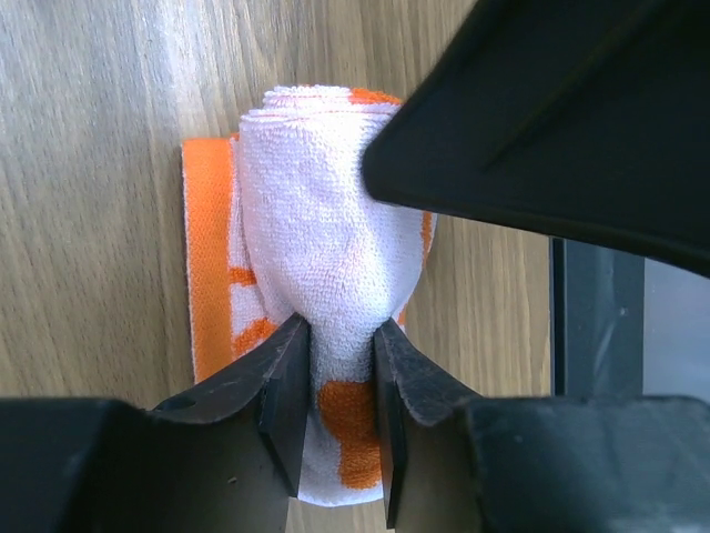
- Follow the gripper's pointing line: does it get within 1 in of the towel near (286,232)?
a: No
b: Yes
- a
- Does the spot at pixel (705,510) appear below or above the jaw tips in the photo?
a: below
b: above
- a
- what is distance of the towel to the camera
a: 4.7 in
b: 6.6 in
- a
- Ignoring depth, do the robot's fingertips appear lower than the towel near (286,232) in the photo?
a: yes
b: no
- a
